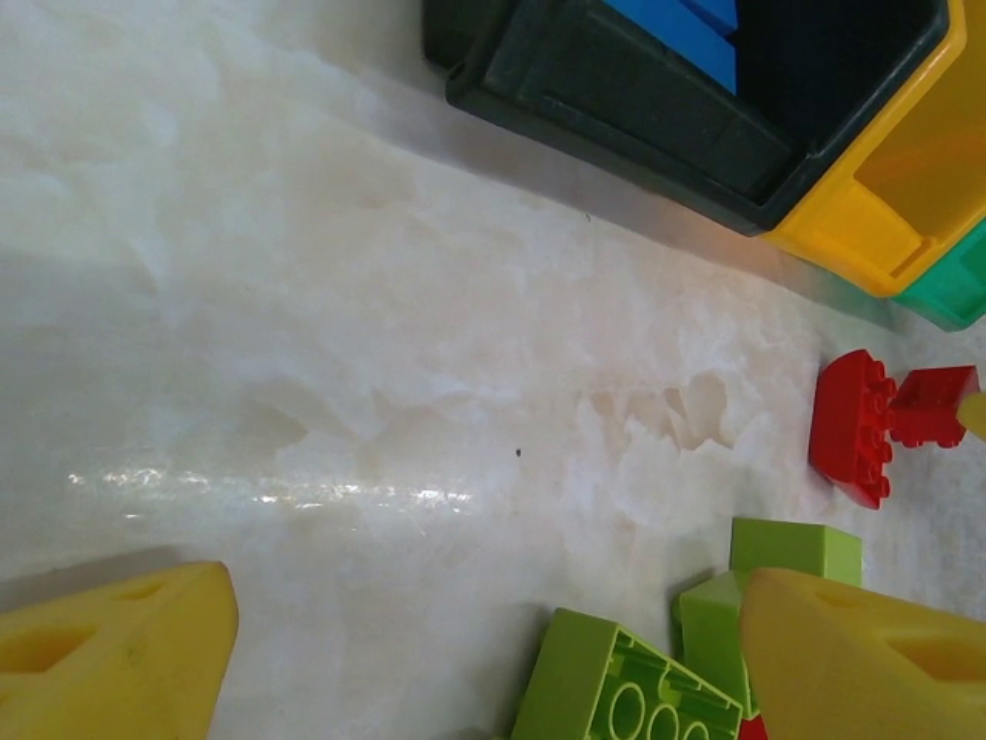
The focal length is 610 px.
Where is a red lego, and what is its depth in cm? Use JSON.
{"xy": [929, 396], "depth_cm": 31.3}
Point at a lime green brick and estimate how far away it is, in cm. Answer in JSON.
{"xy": [820, 551], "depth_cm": 19.2}
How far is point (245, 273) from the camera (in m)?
0.112
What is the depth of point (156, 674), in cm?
7.4
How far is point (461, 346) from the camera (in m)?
0.143
